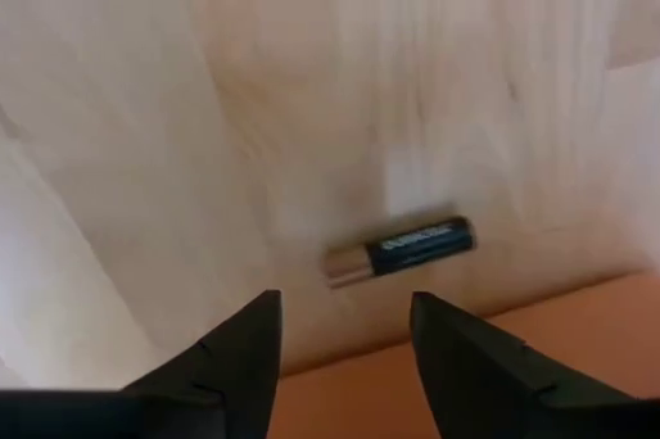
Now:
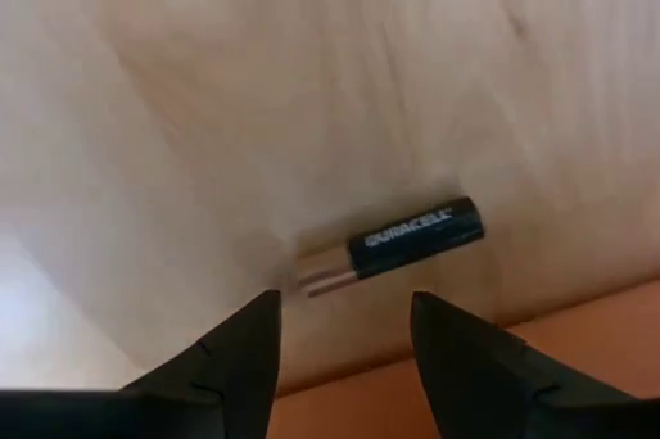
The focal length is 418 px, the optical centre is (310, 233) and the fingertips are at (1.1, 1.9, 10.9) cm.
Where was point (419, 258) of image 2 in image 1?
[423, 262]
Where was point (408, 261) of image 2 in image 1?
[415, 263]
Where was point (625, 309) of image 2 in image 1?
[572, 310]
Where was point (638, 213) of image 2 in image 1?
[585, 236]
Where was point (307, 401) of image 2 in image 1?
[317, 379]
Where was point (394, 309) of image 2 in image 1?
[398, 303]
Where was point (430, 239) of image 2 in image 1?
[434, 246]
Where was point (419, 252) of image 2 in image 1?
[424, 256]
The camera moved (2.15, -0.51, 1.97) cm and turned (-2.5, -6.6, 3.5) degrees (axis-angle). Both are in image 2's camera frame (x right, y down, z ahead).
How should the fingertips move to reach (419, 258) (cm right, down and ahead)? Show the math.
Match in image 1: (423, 262)
Lens distortion: small
Without the rotation = (423, 262) rotated by (2.5, 6.6, -3.5) degrees = (477, 236)
Parallax in x = 477 − 419 = 58 px
Pixels from centre = 477 − 310 = 167 px
Depth = (focal length × move right − pixels from centre × move ahead) ÷ parallax = (418 × 2.15 − 167 × 1.97) ÷ 58 = (898.7 − 328.99) ÷ 58 = 569.71 ÷ 58 = 9.8 cm
Right of the camera = (x − centre x) × depth ÷ focal length = (419 − 310) × 9.8 ÷ 418 = 2.6 cm
Down from the camera = (y − centre y) × depth ÷ focal length = (258 − 233) × 9.8 ÷ 418 = 0.6 cm
From the fingertips = (right, down, depth) − fingertips = (2.6, 0.6, 9.8) − (1.1, 1.9, 10.9) = (1.5, -1.3, -1.1) cm
Between the fingers? maybe
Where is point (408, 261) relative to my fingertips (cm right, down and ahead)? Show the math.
Match in image 1: (415, 263)
Lens distortion: small
Without the rotation = (415, 263) rotated by (2.5, 6.6, -3.5) degrees = (469, 237)
Parallax in x = 469 − 408 = 61 px
Pixels from centre = 469 − 310 = 159 px
Depth = (focal length × move right − pixels from centre × move ahead) ÷ parallax = (418 × 2.15 − 159 × 1.97) ÷ 61 = (898.7 − 313.23) ÷ 61 = 585.47 ÷ 61 = 9.6 cm
Right of the camera = (x − centre x) × depth ÷ focal length = (408 − 310) × 9.6 ÷ 418 = 2.3 cm
Down from the camera = (y − centre y) × depth ÷ focal length = (261 − 233) × 9.6 ÷ 418 = 0.6 cm
From the fingertips = (right, down, depth) − fingertips = (2.3, 0.6, 9.6) − (1.1, 1.9, 10.9) = (1.2, -1.3, -1.3) cm
Between the fingers? maybe
